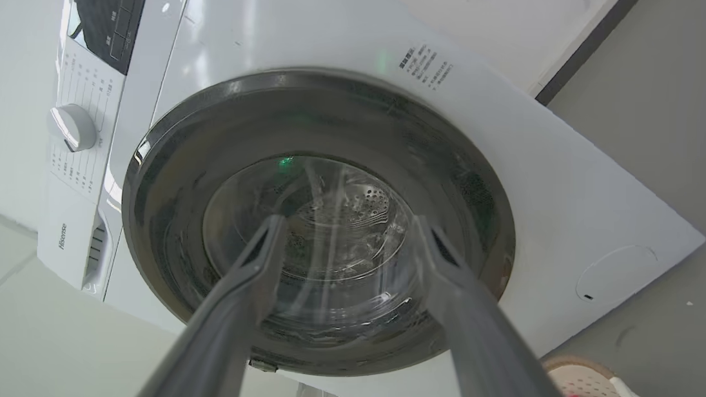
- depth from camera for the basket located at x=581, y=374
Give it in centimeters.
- ~41.2 cm.
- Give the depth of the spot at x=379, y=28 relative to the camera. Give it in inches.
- ~12.2 in.
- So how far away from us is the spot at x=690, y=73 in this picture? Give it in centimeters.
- ~59.5 cm.
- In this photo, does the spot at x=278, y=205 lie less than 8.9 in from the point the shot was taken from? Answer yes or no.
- No.
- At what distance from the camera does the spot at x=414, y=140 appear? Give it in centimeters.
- ~32.0 cm.
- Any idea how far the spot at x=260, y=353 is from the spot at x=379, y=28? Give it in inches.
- ~19.8 in.
